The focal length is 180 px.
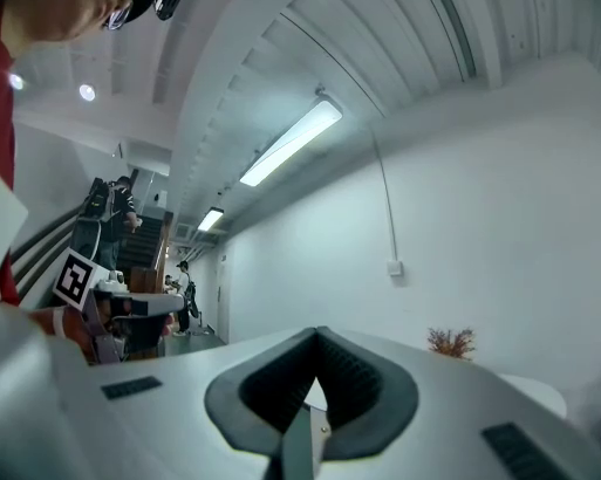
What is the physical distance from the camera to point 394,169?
116.2 centimetres

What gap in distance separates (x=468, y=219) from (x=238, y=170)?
2446 millimetres

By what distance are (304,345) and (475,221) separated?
1.141m

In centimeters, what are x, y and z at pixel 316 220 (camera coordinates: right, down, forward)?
(16.3, -19.3, 173.9)

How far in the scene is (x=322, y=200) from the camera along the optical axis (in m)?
1.726

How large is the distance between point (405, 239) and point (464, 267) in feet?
1.295

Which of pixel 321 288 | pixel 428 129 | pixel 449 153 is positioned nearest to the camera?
pixel 449 153

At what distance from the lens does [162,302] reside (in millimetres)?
193

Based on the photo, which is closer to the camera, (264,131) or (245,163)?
(264,131)

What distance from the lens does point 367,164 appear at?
1.369 metres

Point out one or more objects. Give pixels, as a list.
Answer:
- dried flowers (451, 341)
- staircase (141, 244)

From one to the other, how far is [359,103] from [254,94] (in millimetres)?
868

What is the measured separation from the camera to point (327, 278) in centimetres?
149.5

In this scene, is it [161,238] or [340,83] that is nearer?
[340,83]

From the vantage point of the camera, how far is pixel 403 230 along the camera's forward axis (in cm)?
104.5

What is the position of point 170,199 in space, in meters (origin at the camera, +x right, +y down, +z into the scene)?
(-2.107, -0.643, 2.493)

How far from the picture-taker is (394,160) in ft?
3.844

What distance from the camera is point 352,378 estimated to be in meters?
0.068
